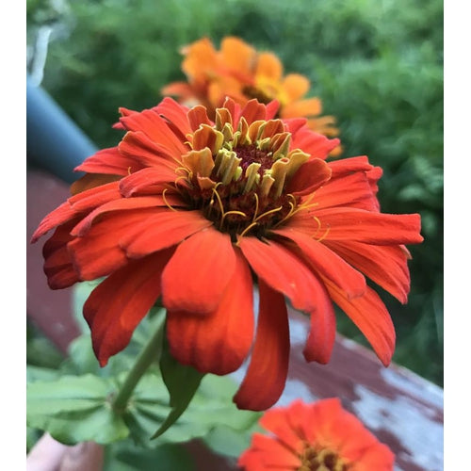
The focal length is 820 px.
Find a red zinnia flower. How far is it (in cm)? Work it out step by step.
Position in the image: (228, 239)
Edge pixels: (50, 214), (406, 267)
Apparent size = √((406 - 50)² + (267 - 214)²) = 360 px
Physical size ≈ 7.1 cm
Distance = focal length · physical size / apparent size = 820 · 7.1 / 360 = 16.2 cm
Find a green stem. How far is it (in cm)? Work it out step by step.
Position in the image: (140, 366)
Edge pixels: (115, 410), (164, 316)
Apparent size = √((164 - 115)² + (410 - 316)²) = 106 px
Physical size ≈ 2.5 cm
Distance = focal length · physical size / apparent size = 820 · 2.5 / 106 = 19.3 cm
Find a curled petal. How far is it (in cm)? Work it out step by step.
Position in the image: (267, 354)
Edge pixels: (257, 410), (277, 292)
Apparent size = √((277 - 257)² + (410 - 292)²) = 120 px
Physical size ≈ 2.2 cm
Distance = focal length · physical size / apparent size = 820 · 2.2 / 120 = 15.0 cm
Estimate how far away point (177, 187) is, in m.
0.169
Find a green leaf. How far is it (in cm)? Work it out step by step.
Position in the image: (74, 410)
Edge pixels: (26, 397), (124, 423)
Apparent size = √((124 - 26)² + (423 - 397)²) = 101 px
Physical size ≈ 2.6 cm
Distance = focal length · physical size / apparent size = 820 · 2.6 / 101 = 21.1 cm
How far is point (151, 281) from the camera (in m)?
0.155
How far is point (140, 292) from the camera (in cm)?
15.4
